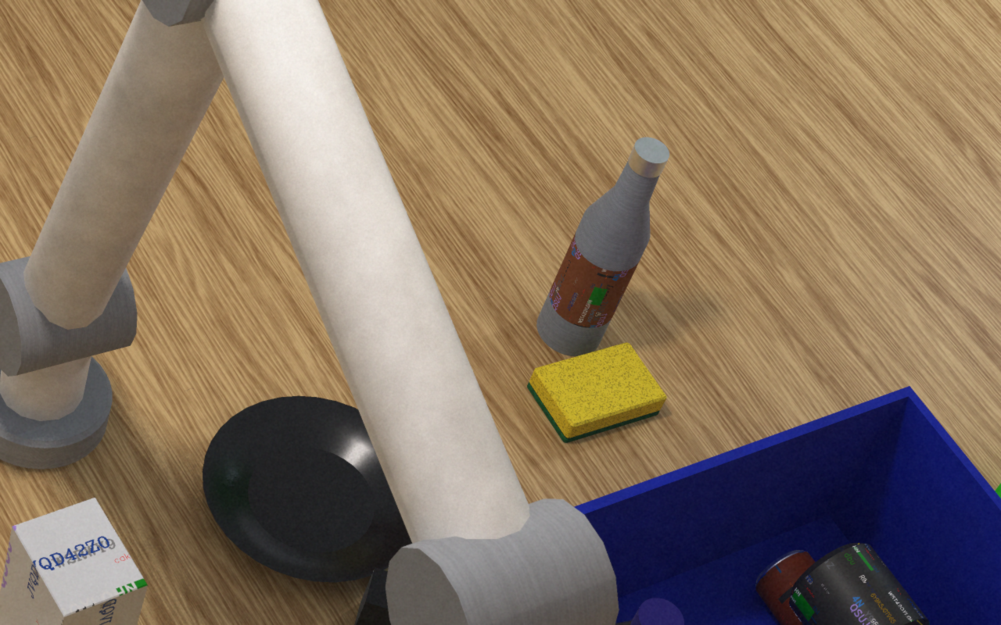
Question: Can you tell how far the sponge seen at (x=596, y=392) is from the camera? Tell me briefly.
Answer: Somewhere near 1.79 meters.

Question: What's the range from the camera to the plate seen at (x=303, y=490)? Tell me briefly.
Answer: 1.66 meters, roughly.

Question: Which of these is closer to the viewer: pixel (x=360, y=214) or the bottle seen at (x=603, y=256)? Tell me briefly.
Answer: Looks like pixel (x=360, y=214).

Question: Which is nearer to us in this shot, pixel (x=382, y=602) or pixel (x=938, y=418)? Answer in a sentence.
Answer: Pixel (x=382, y=602) is closest.

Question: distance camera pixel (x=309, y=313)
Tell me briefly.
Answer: Depth: 1.79 meters.

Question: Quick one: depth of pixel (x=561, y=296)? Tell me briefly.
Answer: 1.81 meters from the camera.

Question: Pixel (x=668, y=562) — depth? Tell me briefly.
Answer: 1.68 meters from the camera.

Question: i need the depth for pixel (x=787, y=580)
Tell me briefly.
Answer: 1.68 meters or so.

